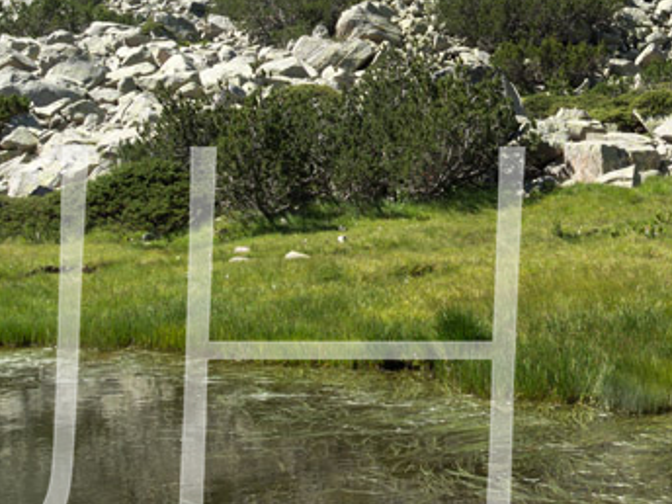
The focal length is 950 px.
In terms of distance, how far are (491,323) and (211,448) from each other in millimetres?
3686

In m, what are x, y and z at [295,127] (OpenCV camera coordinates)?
(-0.83, -2.74, 21.32)

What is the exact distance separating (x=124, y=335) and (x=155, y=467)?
17.9 feet

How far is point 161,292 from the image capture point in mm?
14192

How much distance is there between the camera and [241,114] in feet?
69.7

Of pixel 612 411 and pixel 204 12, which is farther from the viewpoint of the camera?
pixel 204 12

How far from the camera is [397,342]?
34.2ft

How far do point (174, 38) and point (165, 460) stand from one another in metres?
35.0

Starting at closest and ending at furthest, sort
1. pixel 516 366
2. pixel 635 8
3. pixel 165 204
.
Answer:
pixel 516 366, pixel 165 204, pixel 635 8

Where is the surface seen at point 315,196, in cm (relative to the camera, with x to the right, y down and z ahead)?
(-39, -126, 2157)

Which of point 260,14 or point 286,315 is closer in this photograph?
point 286,315

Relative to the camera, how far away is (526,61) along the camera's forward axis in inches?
1254

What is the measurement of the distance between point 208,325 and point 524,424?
5157mm

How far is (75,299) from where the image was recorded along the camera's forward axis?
46.7 ft

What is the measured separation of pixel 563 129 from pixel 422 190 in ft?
18.2

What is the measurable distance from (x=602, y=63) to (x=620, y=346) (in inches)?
1011

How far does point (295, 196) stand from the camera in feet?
69.5

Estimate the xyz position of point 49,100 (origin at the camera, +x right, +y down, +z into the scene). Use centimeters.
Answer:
(-816, -456, 2980)

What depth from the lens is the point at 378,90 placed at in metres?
23.2

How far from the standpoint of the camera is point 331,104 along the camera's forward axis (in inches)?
919

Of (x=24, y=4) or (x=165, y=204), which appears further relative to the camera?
(x=24, y=4)

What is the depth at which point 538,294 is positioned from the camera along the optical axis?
11.4m

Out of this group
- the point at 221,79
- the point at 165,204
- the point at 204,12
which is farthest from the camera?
the point at 204,12
